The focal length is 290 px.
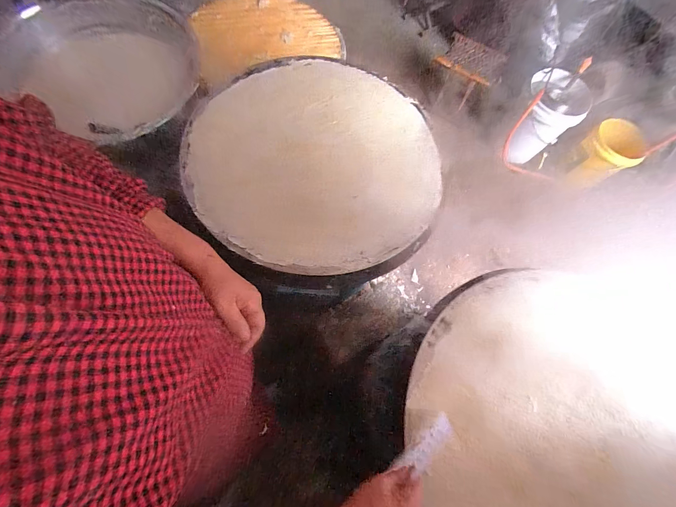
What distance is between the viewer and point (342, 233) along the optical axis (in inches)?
25.05

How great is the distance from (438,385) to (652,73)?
1762mm

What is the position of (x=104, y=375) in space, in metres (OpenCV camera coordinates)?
(-0.151, 0.079, 0.189)

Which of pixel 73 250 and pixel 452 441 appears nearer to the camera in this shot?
pixel 73 250

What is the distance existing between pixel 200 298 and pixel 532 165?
1963mm

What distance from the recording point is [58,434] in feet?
0.522

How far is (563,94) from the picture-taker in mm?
1462

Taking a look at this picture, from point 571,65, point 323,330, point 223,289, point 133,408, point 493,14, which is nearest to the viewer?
point 133,408

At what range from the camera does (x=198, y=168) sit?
67.0cm

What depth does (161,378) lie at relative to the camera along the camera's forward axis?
222mm

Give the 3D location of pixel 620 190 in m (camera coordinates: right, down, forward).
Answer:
(1.462, -0.324, 1.517)

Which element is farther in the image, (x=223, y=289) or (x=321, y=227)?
(x=321, y=227)

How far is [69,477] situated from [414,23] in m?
2.607

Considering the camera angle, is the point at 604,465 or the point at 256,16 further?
the point at 256,16

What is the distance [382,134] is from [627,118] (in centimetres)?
150.9

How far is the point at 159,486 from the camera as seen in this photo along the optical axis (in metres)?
0.208

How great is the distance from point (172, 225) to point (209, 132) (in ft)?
1.461

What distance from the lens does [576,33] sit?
1329mm

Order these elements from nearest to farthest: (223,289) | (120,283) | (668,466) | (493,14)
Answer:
(120,283)
(223,289)
(668,466)
(493,14)

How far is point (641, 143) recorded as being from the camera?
1.434 metres

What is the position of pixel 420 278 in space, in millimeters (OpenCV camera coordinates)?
(390, 118, 1385)

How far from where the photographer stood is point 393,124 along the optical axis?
76.2 centimetres

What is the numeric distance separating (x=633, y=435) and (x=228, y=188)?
903mm
